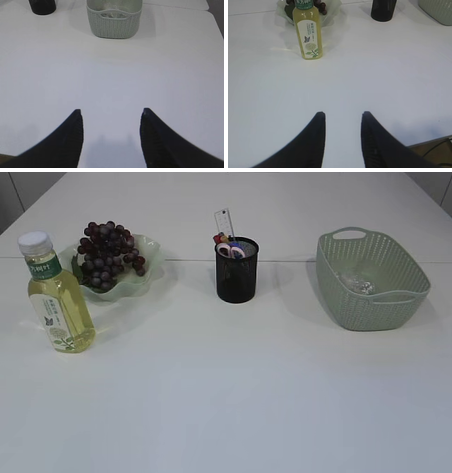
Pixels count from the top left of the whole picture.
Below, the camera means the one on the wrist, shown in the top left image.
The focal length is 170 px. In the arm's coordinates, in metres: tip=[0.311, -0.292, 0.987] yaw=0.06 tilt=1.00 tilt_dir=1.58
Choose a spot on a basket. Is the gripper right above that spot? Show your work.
Basket: pixel (113, 21)
Going straight down, the gripper lands at: (100, 158)
Error right in the picture ≈ 0.029 m
Error up in the picture ≈ 0.320 m
Picture right, in the arm's axes = (cos(yaw), sin(yaw)) = (cos(0.06), sin(0.06)) = (0.998, 0.060)
Picture up, in the arm's axes = (-sin(yaw), cos(yaw)) = (-0.060, 0.998)
Move = error right × picture right + error up × picture up = 0.029 × (0.998, 0.060) + 0.320 × (-0.060, 0.998) = (0.010, 0.321) m
Target = tip + move = (0.311, -0.292) + (0.010, 0.321) = (0.321, 0.029) m
Distance to move = √(0.010² + 0.321²) = 0.321 m
Lined up (within 0.02 m)? 0.321 ≥ 0.02, so no
